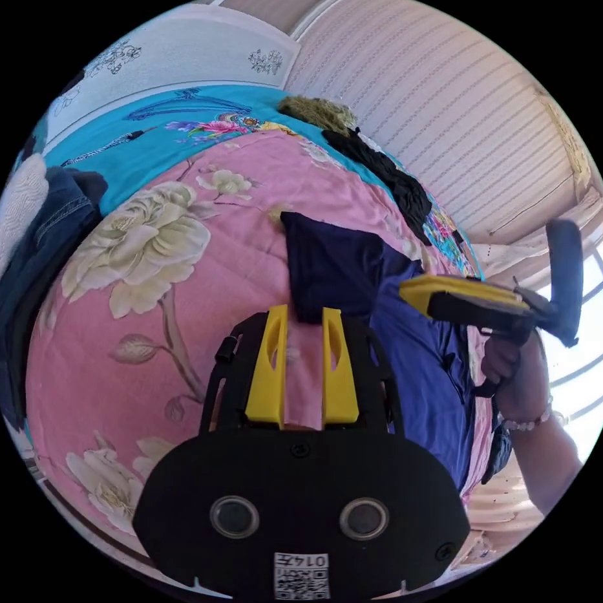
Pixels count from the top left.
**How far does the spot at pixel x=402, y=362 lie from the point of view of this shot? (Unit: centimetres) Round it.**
About 23 centimetres.

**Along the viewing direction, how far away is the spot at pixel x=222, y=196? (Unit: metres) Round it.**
About 0.21 metres.

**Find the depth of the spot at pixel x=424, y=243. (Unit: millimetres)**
About 462 millimetres.

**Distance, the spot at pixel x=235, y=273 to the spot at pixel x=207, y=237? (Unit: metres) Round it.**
About 0.06 metres.

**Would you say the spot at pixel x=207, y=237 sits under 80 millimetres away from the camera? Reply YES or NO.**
NO.

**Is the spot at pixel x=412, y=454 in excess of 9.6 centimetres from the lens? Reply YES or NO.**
NO.

